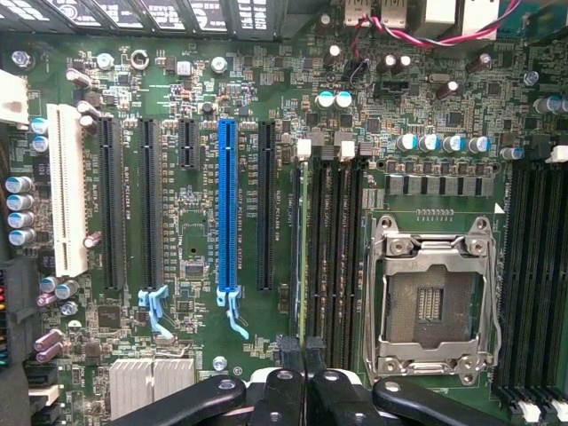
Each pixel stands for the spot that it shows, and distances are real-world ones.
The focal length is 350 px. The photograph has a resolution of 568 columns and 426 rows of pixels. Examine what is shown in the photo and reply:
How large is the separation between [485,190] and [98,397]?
250mm

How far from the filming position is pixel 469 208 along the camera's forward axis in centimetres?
20.0

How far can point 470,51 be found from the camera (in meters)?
0.176

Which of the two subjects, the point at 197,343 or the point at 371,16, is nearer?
the point at 371,16

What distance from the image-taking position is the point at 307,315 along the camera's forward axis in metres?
0.199

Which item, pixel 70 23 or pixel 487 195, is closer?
pixel 70 23

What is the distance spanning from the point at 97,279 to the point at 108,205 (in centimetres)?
4.3

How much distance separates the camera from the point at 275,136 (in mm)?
183

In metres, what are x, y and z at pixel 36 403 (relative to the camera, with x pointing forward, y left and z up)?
(0.186, 0.133, -0.100)

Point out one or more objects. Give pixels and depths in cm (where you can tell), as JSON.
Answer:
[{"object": "empty processor socket", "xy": [435, 303], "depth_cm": 20.3}, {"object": "ram", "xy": [303, 249]}]

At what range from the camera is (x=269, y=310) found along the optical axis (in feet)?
0.658

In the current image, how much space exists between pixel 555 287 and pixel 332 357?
140mm

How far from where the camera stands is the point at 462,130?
0.195m

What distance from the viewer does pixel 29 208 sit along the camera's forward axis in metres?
0.186

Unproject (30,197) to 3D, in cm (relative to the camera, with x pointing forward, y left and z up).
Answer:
(18.5, 13.5, 1.0)

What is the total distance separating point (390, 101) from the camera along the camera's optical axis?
19.1 centimetres

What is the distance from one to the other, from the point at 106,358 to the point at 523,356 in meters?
0.247
